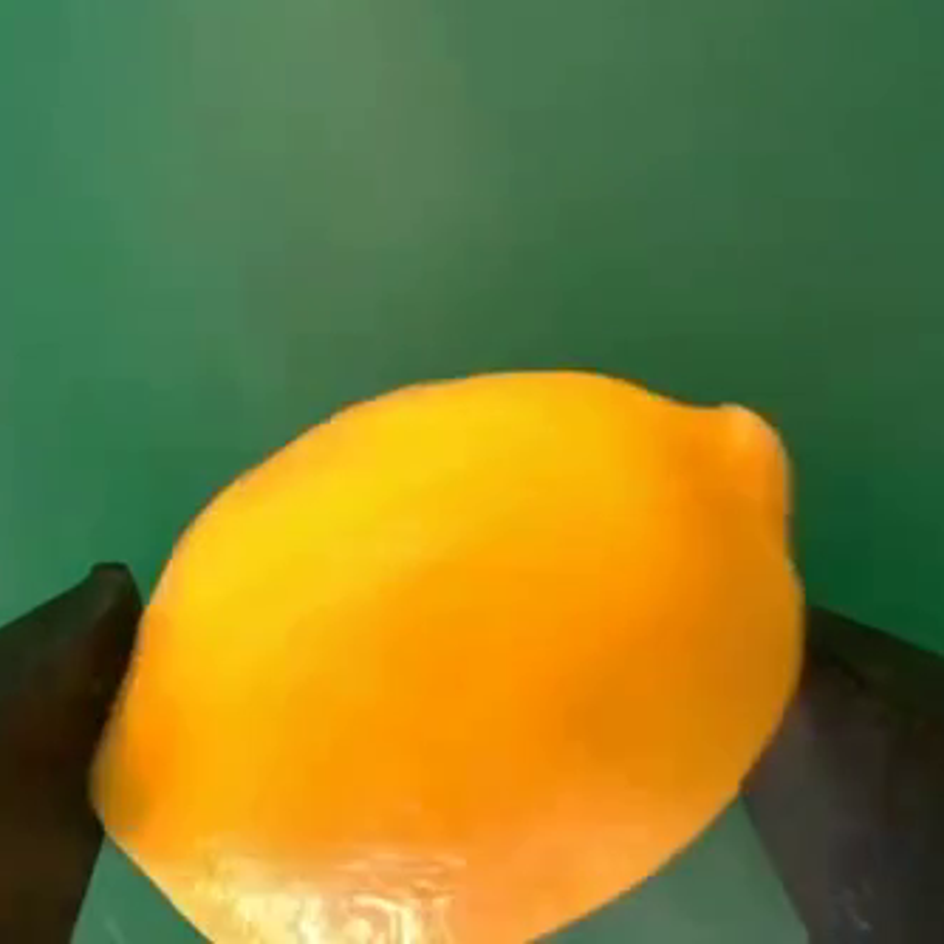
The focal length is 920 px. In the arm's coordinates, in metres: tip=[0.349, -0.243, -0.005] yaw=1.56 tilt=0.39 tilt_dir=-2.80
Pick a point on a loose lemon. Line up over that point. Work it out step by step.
Loose lemon: pixel (462, 645)
Where the gripper would land: (423, 604)
Error right in the image ≈ 0.005 m
Error up in the image ≈ 0.003 m
Image right, in the arm's axes = (cos(yaw), sin(yaw)) = (cos(1.56), sin(1.56)) = (0.011, 1.000)
Image up, in the arm's axes = (-sin(yaw), cos(yaw)) = (-1.000, 0.011)
Move = error right × image right + error up × image up = 0.005 × (0.011, 1.000) + 0.003 × (-1.000, 0.011) = (-0.003, 0.005) m
Target = tip + move = (0.349, -0.243) + (-0.003, 0.005) = (0.346, -0.238) m
Distance to move = √((-0.003)² + 0.005²) = 0.006 m
Lined up already (within 0.02 m)? 0.006 < 0.02, so yes
